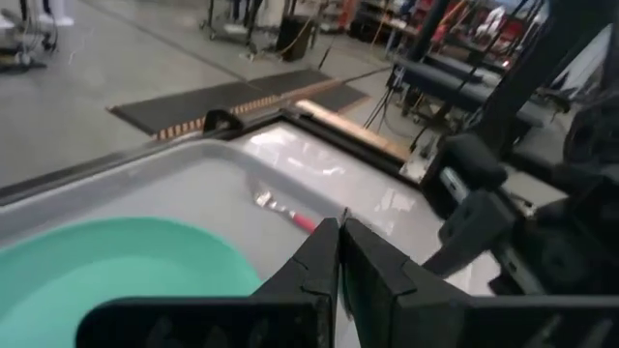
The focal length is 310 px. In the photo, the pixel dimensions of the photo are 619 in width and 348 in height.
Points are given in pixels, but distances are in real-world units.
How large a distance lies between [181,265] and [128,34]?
4.12m

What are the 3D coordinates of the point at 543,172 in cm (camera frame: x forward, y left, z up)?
(75.9, -56.4, 1.1)

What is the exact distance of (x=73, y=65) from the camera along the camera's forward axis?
2.55m

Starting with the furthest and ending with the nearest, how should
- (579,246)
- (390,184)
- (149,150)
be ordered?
(390,184)
(149,150)
(579,246)

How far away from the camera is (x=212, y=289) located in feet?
1.00

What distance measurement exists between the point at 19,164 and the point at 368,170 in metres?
1.78

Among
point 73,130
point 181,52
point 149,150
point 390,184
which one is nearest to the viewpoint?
point 149,150

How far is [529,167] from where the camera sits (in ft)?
2.56

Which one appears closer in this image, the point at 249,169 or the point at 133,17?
the point at 249,169

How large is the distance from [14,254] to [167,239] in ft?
0.40

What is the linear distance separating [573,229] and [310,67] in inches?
175.62

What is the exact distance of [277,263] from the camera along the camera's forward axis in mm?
363

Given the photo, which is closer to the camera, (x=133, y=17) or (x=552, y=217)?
(x=552, y=217)

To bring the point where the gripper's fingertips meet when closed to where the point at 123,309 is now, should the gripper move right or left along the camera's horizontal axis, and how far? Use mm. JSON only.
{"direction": "left", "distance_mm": 31}

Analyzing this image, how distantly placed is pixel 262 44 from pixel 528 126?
415.4 centimetres

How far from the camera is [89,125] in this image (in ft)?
6.36

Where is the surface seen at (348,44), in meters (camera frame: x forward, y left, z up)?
(5.556, -0.646, 2.349)

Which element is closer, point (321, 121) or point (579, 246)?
point (579, 246)

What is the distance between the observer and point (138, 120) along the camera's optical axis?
83.49 inches

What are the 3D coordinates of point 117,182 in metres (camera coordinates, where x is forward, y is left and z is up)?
(0.383, 0.240, -0.007)

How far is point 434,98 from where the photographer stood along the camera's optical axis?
100.7cm

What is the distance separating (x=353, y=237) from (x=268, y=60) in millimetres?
4327

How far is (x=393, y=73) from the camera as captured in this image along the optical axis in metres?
1.09

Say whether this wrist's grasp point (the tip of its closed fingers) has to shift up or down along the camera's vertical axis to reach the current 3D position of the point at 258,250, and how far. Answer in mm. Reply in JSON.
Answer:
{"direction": "down", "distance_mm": 69}

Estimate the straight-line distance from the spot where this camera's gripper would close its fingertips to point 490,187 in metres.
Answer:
0.13

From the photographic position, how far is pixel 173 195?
0.41 metres

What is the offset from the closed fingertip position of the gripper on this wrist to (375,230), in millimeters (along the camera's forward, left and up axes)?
(353, -83, -60)
